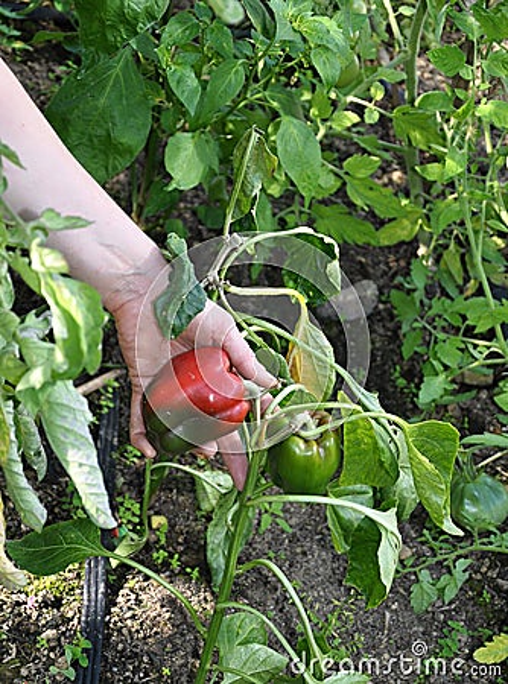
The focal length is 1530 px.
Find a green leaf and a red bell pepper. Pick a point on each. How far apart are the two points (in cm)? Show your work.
Green leaf: at (76, 447), depth: about 92.9 cm
Red bell pepper: at (193, 400), depth: about 120.1 cm
Gap in the image plane: about 6.3 cm
Depth gap = 120.1 - 92.9 = 27.2 cm
Straight-line distance = sqrt(gap in the image plane^2 + depth gap^2) = sqrt(6.3^2 + 27.2^2) = 27.9 cm
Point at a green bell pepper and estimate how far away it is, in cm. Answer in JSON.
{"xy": [304, 462], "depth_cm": 124.1}
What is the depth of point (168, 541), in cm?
163.7
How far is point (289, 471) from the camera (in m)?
1.246
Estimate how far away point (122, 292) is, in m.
1.218
